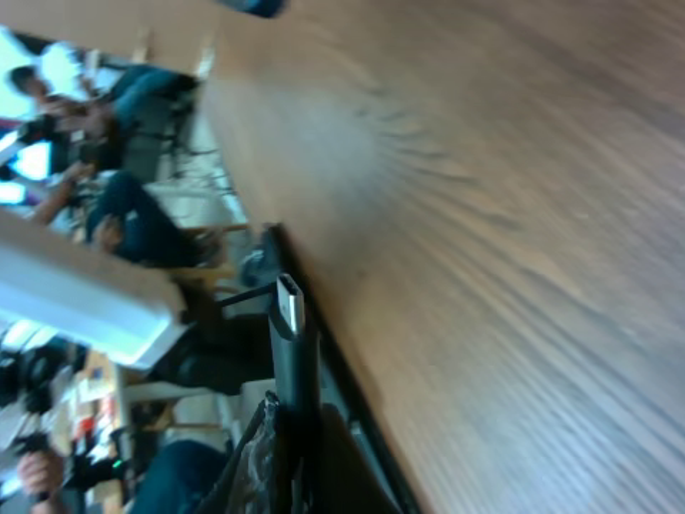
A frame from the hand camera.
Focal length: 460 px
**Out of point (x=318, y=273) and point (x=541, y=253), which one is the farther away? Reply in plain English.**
Point (x=318, y=273) is further away.

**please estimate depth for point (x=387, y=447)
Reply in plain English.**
Maybe 0.38 metres.

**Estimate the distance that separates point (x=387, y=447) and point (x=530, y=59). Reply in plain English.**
They're about 0.30 metres apart.

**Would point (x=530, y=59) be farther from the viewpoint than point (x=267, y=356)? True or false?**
False.

